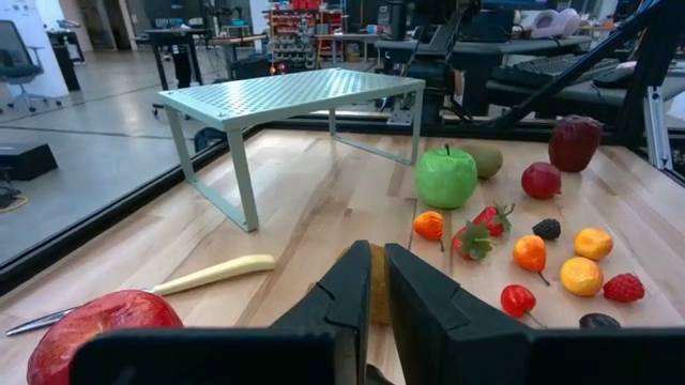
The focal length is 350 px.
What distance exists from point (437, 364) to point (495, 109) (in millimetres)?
701

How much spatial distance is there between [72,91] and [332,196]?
5135 mm

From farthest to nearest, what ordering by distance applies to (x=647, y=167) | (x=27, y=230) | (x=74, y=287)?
(x=27, y=230) → (x=647, y=167) → (x=74, y=287)

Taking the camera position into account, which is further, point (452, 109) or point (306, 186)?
point (452, 109)

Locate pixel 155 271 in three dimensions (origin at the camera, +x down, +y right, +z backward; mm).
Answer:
(67, -169, -307)

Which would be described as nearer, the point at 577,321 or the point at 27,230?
the point at 577,321

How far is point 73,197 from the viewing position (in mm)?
2197

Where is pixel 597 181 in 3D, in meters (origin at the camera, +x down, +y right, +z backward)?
(-0.016, 0.277, -0.377)

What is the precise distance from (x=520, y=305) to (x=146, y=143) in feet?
10.77

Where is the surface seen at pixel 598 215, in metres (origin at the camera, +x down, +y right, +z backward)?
(0.019, 0.239, -0.324)

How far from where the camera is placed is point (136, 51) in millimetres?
4802

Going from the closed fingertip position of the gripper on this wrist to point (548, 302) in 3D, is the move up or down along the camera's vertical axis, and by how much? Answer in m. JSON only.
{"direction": "down", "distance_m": 0.057}

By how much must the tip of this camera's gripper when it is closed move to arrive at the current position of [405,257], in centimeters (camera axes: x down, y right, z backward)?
(-0.3, 0.6, 1.7)

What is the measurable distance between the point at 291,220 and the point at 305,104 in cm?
11.9

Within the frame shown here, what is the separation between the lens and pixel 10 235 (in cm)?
188.1

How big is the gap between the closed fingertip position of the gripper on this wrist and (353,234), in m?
0.22

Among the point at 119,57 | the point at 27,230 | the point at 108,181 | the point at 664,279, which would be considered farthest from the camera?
the point at 119,57

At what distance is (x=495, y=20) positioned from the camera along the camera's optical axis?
2.778ft

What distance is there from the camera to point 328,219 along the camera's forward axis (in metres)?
0.36

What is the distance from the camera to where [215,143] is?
54.0 centimetres

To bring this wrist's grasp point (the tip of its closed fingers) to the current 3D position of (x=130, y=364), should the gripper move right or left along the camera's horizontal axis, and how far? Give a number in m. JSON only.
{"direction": "left", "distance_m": 0.033}

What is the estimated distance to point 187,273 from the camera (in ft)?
1.00

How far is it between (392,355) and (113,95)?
4966mm

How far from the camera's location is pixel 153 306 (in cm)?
19.4

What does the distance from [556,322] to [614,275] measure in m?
0.07

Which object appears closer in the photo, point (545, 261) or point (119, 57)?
point (545, 261)

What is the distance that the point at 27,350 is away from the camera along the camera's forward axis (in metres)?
0.25
